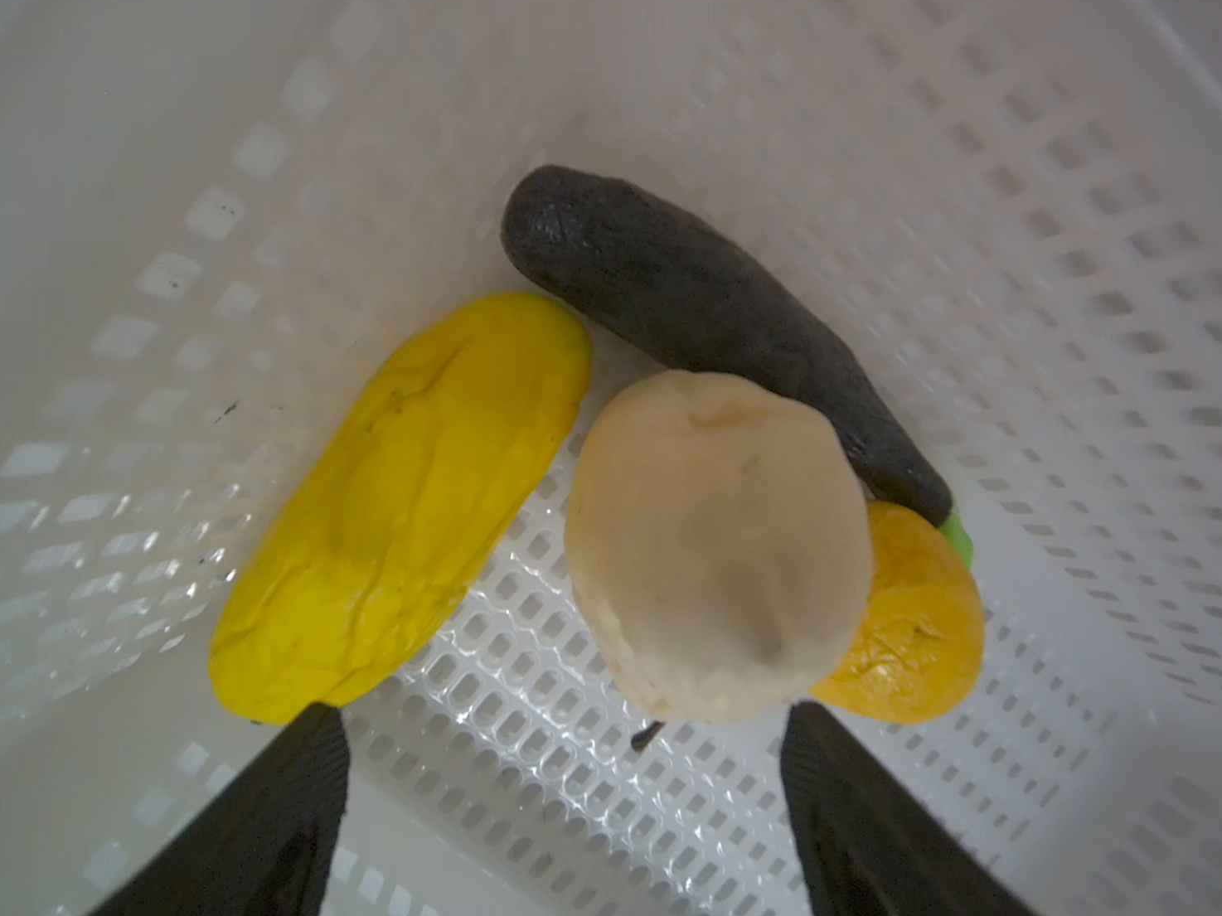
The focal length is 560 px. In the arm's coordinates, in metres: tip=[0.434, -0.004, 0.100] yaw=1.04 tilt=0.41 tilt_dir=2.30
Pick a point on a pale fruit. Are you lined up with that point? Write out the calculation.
Pale fruit: at (715, 542)
Where the gripper would land: (527, 571)
Error right in the image ~ 0.033 m
Error up in the image ~ 0.027 m
Image right, in the arm's axes = (cos(yaw), sin(yaw)) = (cos(1.04), sin(1.04)) = (0.506, 0.862)
Image up, in the arm's axes = (-sin(yaw), cos(yaw)) = (-0.862, 0.506)
Move = error right * image right + error up * image up = 0.033 * (0.506, 0.862) + 0.027 * (-0.862, 0.506) = (-0.007, 0.042) m
New position = tip + move = (0.434, -0.004) + (-0.007, 0.042) = (0.427, 0.038) m
Length of the move = sqrt((-0.007)**2 + 0.042**2) = 0.043 m
Lined up (within 0.02 m)? 0.043 >= 0.02, so no
